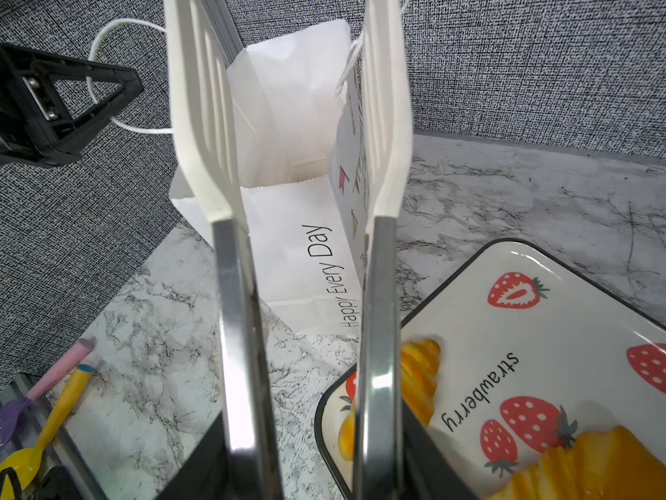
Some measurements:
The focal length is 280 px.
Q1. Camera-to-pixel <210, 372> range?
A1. 40.5 cm

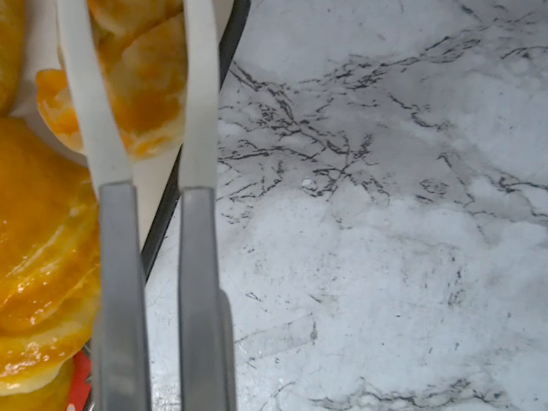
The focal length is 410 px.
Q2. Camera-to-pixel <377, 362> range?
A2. 22.4 cm

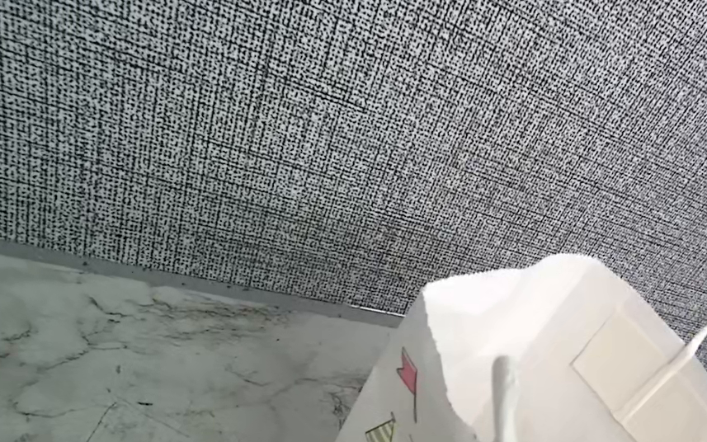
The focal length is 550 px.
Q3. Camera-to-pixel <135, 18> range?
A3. 43.5 cm

